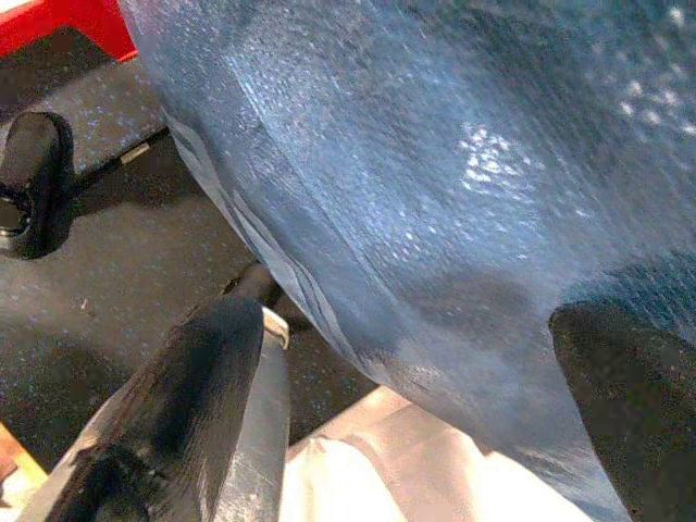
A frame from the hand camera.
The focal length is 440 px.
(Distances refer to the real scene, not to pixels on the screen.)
The direct distance between pixel 103,141 and pixel 137,177 works out to 65mm.
The direct distance between pixel 174,250 and pixel 363,120 works out to 581mm.
The direct distance between pixel 228,203 and pixel 104,249 works out to 425mm.
From the lens, pixel 174,250 is about 632mm away.
Along the camera's viewing axis, pixel 84,280 is 624mm out.
Pixel 103,141 is at a depth of 604mm.
The distance between the lens and pixel 137,177 is 612mm.
The image puts pixel 228,203 at a depth of 291mm.
